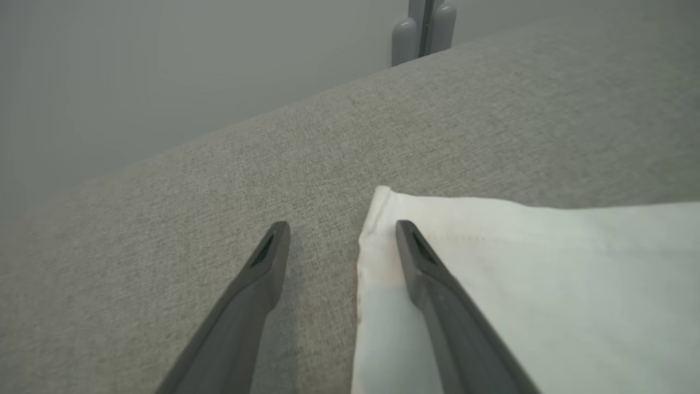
Subtracting the depth of point 269,261 from that of point 544,142 gives 3 centimeters.
The 3D distance between point 361,120 and point 544,142 comes to 8 centimeters.
Point 464,80 and point 62,296 differ in depth, and the closer of them is point 62,296.
The scene depth at point 111,176 is 15 centimeters.
The camera sees point 361,120 at a depth of 14 centimeters.
Seen from the camera, point 58,360 lies at a depth of 9 centimeters.
